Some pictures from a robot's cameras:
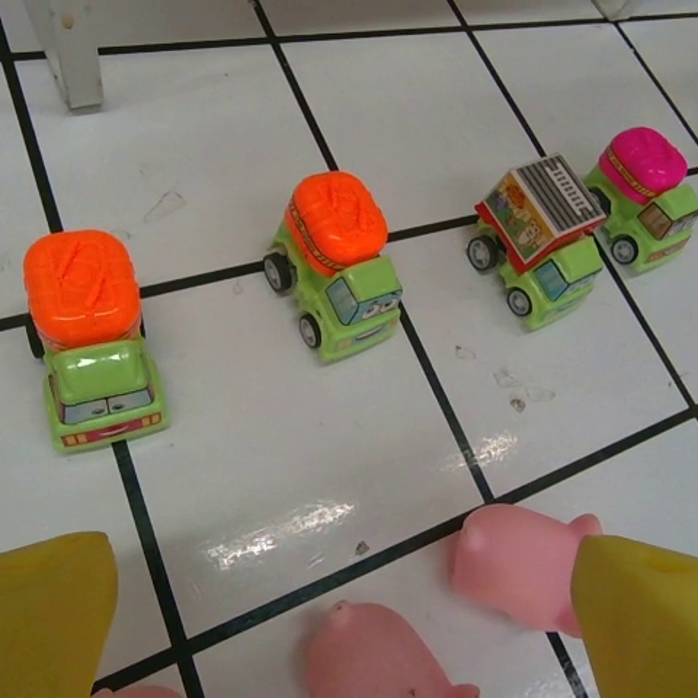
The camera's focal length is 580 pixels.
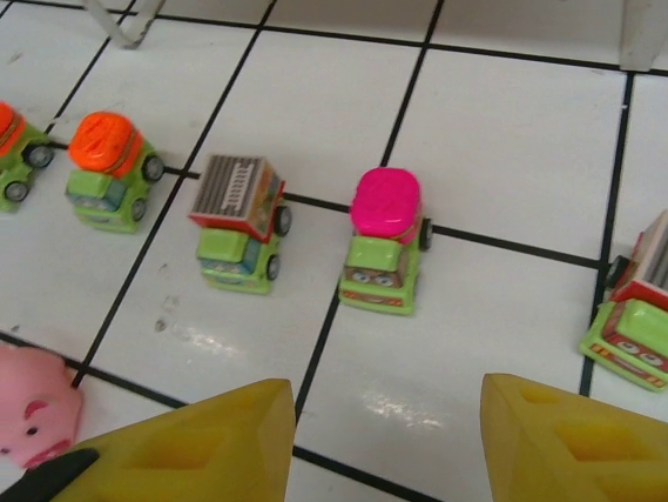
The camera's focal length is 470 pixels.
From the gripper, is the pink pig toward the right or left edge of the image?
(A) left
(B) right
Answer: (A) left
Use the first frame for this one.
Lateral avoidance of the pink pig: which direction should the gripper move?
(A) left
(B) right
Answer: (A) left
